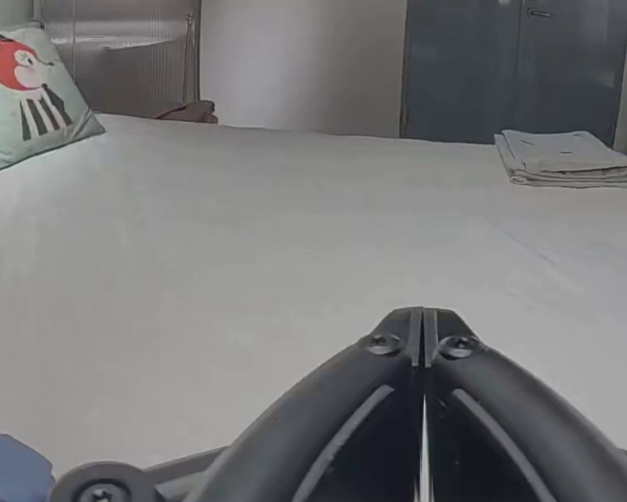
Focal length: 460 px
How far away does the point at (255, 130) sit from the point where this was shot? In centimetres, please.
Answer: 132 cm
Estimate depth: the point at (622, 109). In centimetres, please.
Answer: 236 cm
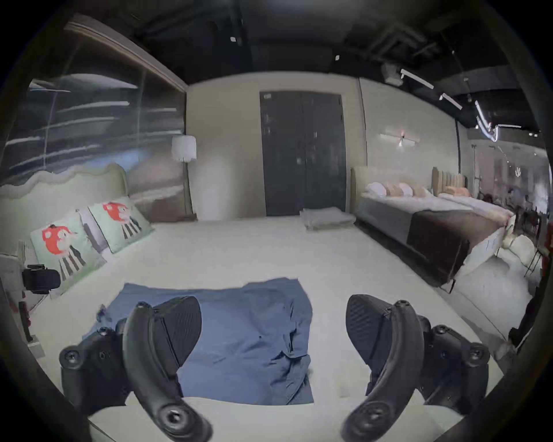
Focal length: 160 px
How far away does the point at (399, 164) sit from the point where this was shot? In centimetres, please.
Answer: 254 cm
Estimate depth: the point at (272, 80). In centimetres, please.
Answer: 215 cm
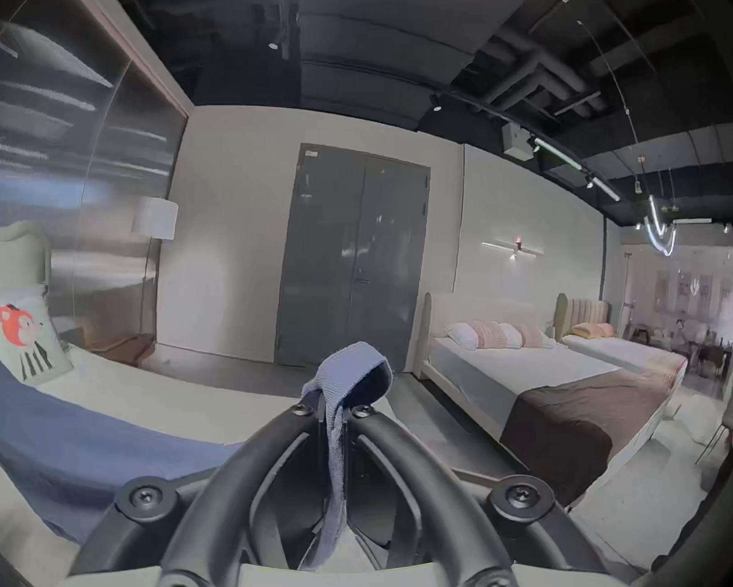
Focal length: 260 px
How far away does the point at (492, 234) sit from the point where this was shot? In centimetres, please.
Answer: 290 cm
Estimate depth: the point at (249, 375). In centimetres, please.
Answer: 215 cm
